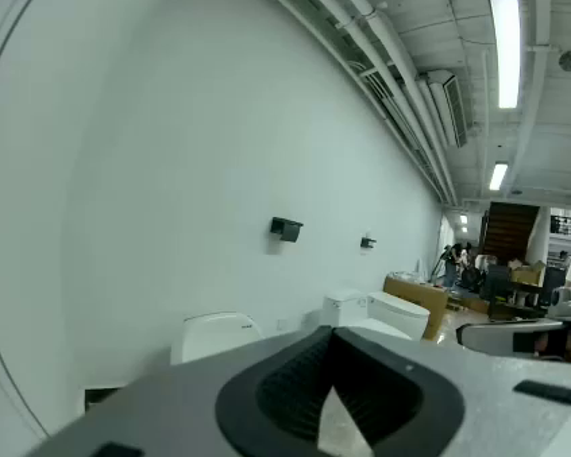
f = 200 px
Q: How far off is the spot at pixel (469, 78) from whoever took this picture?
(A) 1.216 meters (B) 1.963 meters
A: A
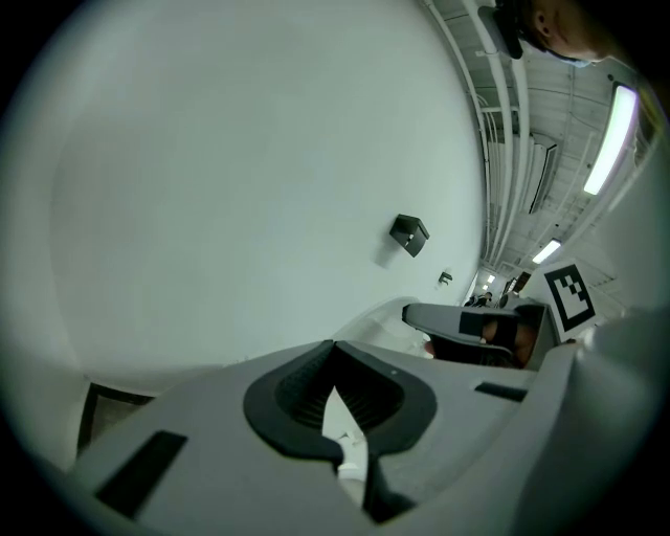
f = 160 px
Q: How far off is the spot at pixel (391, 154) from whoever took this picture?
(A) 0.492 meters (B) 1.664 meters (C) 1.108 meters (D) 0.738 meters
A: A
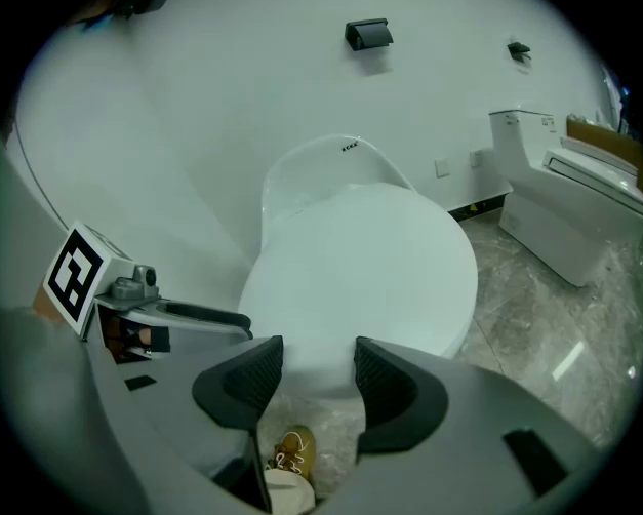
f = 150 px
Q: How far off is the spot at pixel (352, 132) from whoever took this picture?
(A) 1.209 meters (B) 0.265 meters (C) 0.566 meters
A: C
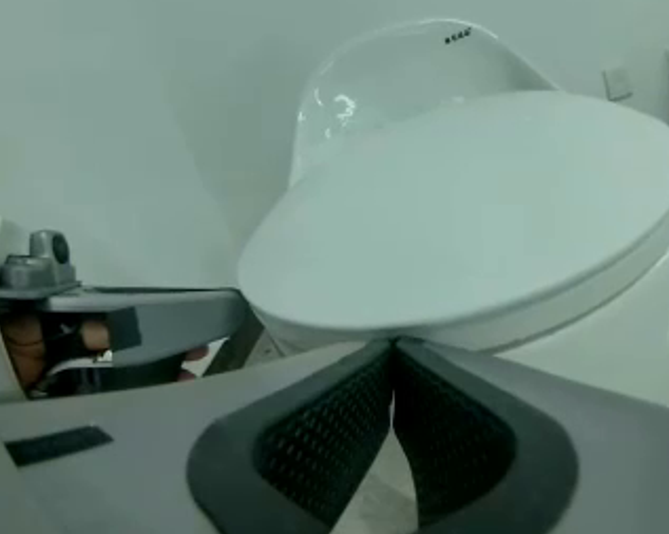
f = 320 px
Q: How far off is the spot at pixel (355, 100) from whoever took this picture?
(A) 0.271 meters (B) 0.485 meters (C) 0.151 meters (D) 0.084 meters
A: B
